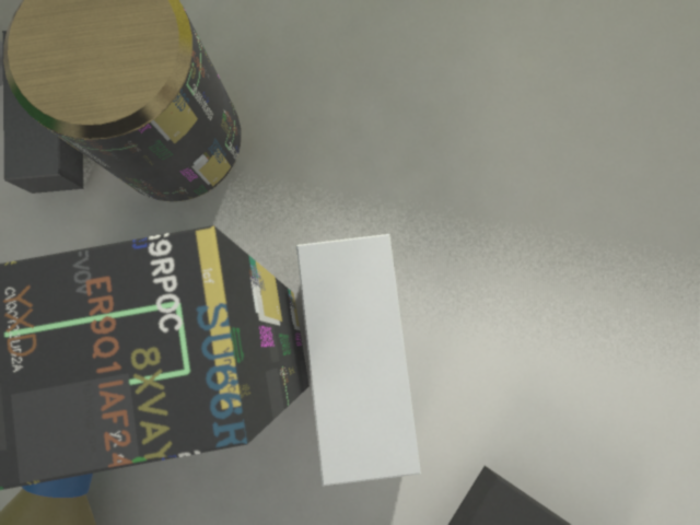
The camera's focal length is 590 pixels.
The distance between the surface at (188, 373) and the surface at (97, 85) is 0.143 metres.
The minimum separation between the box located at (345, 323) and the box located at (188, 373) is 0.006 metres.
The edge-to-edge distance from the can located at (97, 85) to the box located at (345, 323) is 0.065 metres.
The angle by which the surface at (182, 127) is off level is 90°.
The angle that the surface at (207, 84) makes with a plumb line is 0°.
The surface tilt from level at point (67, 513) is 57°.
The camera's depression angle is 82°.
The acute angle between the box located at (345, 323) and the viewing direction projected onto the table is 4°.
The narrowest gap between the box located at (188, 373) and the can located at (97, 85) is 0.060 metres.
